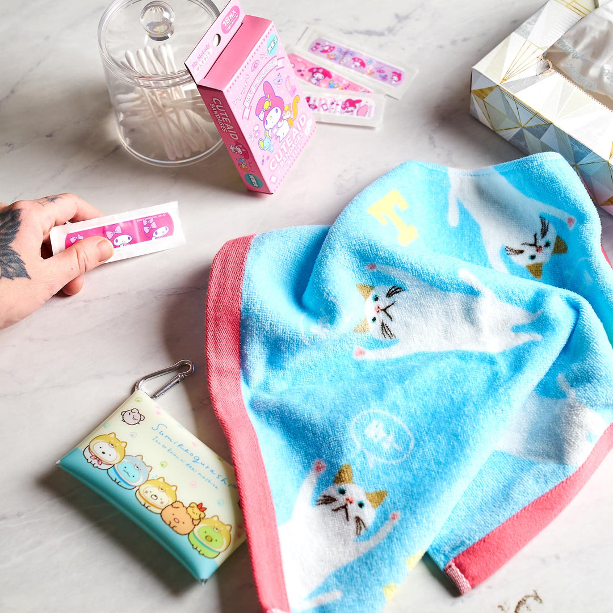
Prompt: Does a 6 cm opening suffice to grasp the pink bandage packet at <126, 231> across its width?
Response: yep

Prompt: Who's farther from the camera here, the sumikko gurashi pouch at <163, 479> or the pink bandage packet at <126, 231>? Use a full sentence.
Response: Comparing the pink bandage packet at <126, 231> and the sumikko gurashi pouch at <163, 479>, the more distant object is the pink bandage packet.

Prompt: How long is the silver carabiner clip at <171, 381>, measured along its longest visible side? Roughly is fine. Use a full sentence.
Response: In the real world, the longest dimension of the silver carabiner clip at <171, 381> is about 4 cm.

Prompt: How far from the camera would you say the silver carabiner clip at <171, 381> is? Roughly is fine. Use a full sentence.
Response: The silver carabiner clip at <171, 381> is at a depth of 58 cm.

